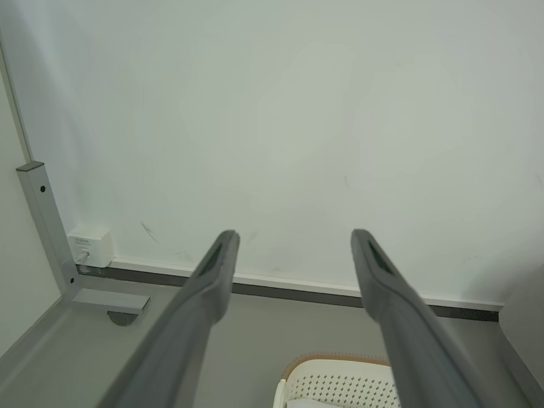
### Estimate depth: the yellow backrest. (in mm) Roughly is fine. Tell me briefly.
I can't spot any yellow backrest.

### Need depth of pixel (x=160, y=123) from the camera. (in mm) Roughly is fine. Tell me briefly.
It's about 611mm away.

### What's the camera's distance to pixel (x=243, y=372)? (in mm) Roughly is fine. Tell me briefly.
That's 588mm.

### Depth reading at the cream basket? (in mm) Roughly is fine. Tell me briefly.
It's about 496mm away.

